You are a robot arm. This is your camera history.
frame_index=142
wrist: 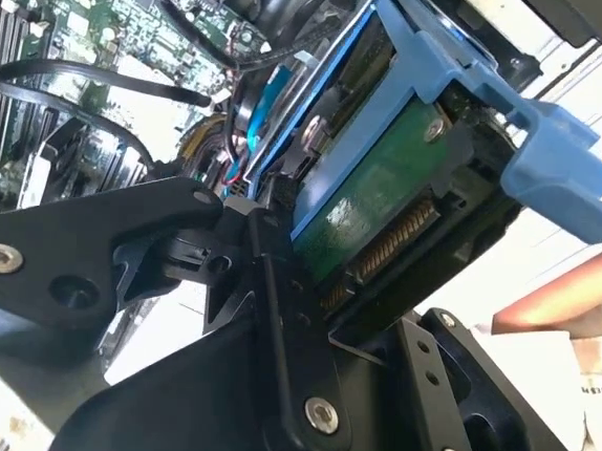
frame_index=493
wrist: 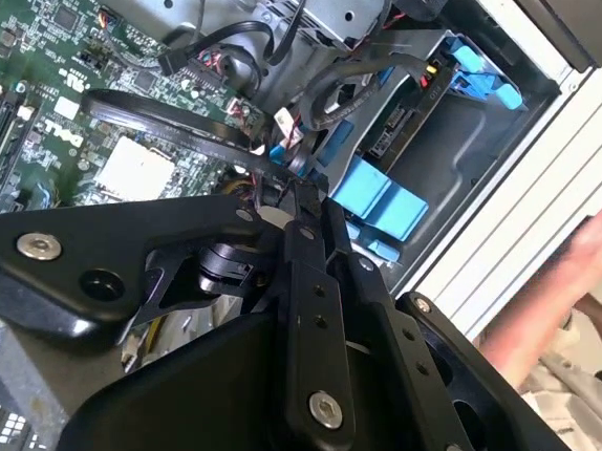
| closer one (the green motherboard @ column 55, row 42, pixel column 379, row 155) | pixel column 379, row 155 |
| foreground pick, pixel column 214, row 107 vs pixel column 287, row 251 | pixel column 287, row 251 |
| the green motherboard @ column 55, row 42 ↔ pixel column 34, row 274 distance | 27.3 centimetres |
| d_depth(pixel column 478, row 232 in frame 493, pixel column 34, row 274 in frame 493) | 38.9 centimetres |
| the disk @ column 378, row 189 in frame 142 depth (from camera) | 10.0 centimetres |
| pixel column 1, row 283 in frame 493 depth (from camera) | 6.1 centimetres |
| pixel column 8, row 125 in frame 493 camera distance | 26.5 centimetres |
